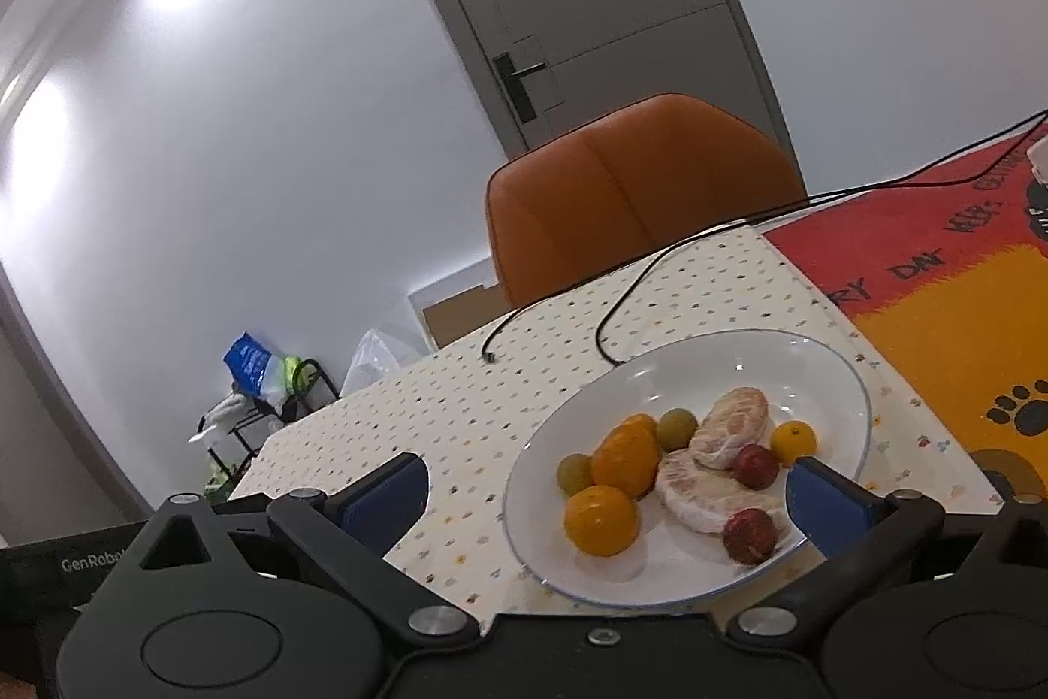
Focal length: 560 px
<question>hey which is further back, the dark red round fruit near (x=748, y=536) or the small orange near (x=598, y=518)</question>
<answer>The small orange.</answer>
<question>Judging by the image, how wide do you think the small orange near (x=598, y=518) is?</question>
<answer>About 3.9 cm.</answer>
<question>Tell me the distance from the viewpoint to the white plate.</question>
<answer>About 26.3 cm.</answer>
